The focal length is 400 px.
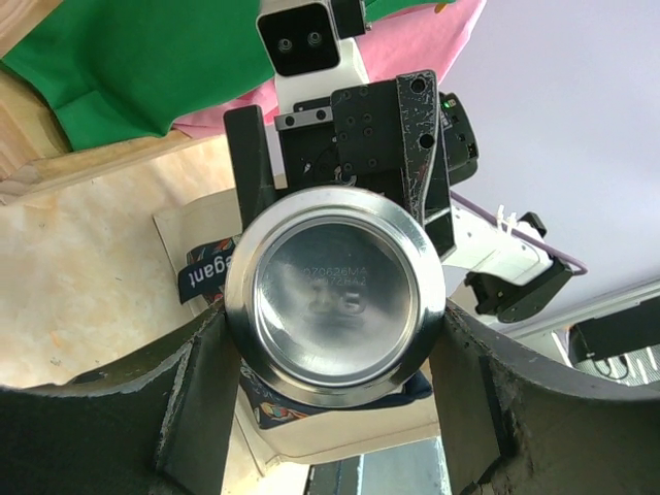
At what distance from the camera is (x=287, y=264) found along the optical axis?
0.115m

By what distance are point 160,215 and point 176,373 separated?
1.483 feet

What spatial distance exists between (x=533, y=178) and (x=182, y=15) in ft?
2.504

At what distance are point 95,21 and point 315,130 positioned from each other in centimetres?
30.8

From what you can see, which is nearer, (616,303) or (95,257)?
(95,257)

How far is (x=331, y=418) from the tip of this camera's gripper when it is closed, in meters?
0.335

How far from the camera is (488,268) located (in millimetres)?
458

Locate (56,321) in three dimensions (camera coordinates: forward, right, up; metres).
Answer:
(0.330, -0.231, -0.061)

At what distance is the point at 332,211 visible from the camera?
11.0 centimetres

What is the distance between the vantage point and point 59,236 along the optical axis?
36.4 cm

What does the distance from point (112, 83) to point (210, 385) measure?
44.6cm

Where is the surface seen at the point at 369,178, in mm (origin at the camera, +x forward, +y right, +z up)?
(228, 19, 39)

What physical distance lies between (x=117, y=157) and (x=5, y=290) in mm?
160

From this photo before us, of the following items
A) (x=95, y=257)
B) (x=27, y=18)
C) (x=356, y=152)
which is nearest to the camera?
(x=356, y=152)

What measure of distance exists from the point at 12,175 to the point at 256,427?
35.5 cm

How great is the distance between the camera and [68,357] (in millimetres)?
327

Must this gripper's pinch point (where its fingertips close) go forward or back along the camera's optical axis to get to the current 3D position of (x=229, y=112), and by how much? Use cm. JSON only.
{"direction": "forward", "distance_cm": 8.4}

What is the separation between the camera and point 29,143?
31.4cm

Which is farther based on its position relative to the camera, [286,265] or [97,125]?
[97,125]

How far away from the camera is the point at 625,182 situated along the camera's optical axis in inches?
33.37

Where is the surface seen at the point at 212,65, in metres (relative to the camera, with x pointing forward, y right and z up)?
(0.414, -0.127, 0.189)

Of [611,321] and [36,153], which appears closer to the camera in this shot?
[36,153]

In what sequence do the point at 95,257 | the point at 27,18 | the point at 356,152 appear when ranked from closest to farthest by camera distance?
the point at 356,152 → the point at 27,18 → the point at 95,257

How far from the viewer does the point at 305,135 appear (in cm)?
24.7

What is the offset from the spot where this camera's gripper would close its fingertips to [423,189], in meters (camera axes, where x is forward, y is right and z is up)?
(0.042, 0.041, 0.047)

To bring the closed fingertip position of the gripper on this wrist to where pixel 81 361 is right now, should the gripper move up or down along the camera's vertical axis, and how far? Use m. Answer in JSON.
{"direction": "down", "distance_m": 0.076}

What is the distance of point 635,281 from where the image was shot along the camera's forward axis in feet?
3.162
